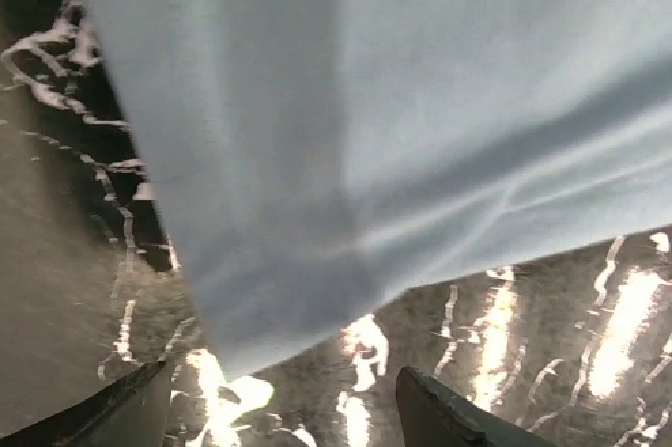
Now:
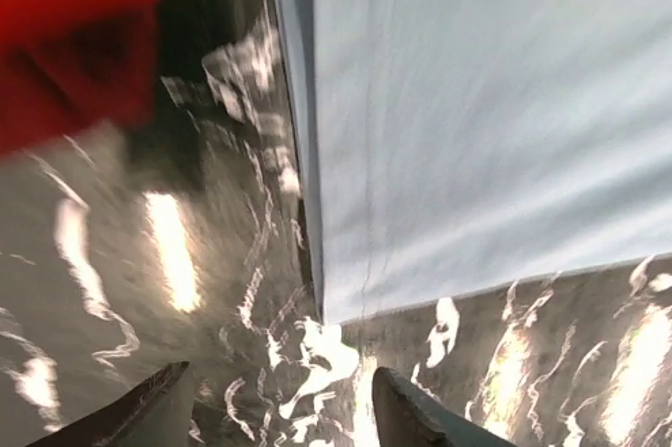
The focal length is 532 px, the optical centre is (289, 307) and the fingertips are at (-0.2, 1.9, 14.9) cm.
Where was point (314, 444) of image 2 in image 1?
out of view
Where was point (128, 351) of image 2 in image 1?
out of view
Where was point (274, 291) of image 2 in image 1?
[154, 324]
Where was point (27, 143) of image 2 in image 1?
out of view
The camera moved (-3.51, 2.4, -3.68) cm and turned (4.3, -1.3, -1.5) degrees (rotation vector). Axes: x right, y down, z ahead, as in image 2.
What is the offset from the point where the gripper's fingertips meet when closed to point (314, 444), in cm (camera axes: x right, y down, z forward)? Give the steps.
Match in image 1: out of view, so can't triangulate
Depth ≈ 27.3 cm
Right of the camera = (x - centre x) * depth / focal length = (314 - 289) * 27.3 / 532 = 1.3 cm
Down from the camera = (y - centre y) * depth / focal length = (444 - 307) * 27.3 / 532 = 7.0 cm
Offset = (right, down, depth) - fingertips = (1.3, 7.0, 27.3) - (-0.2, 1.9, 14.9) = (1.5, 5.1, 12.4) cm
Between the fingers? no
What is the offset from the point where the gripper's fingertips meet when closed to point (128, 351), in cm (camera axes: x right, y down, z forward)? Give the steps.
Match in image 1: out of view, so can't triangulate
Depth ≈ 22.2 cm
Right of the camera = (x - centre x) * depth / focal length = (128 - 289) * 22.2 / 532 = -6.7 cm
Down from the camera = (y - centre y) * depth / focal length = (351 - 307) * 22.2 / 532 = 1.8 cm
Offset = (right, down, depth) - fingertips = (-6.7, 1.8, 22.2) - (-0.2, 1.9, 14.9) = (-6.5, -0.1, 7.3) cm
Between the fingers? no
